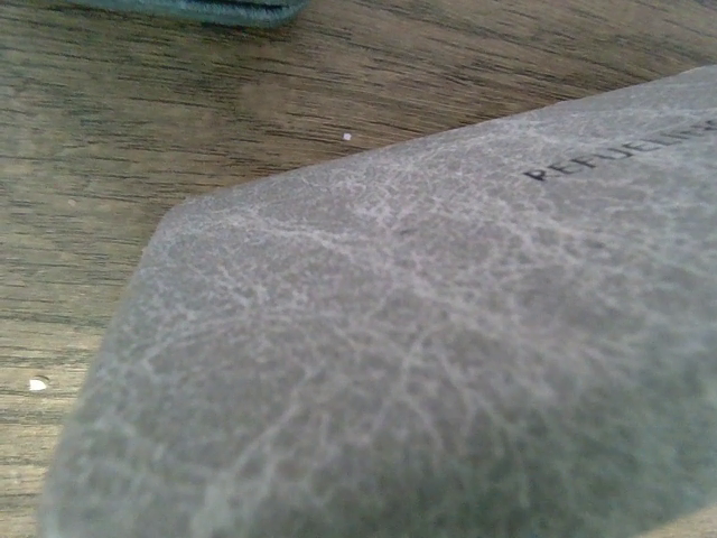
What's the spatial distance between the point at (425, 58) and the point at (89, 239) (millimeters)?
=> About 83 mm.
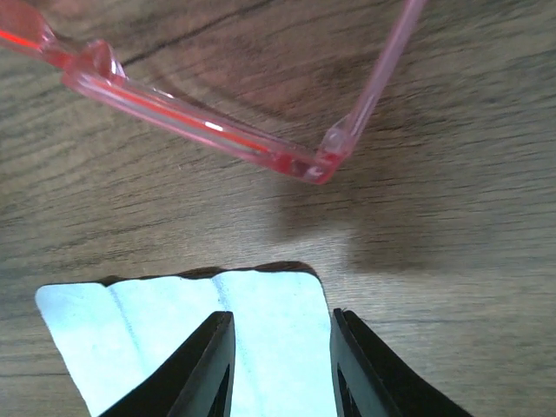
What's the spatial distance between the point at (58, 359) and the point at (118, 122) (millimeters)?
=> About 135 mm.
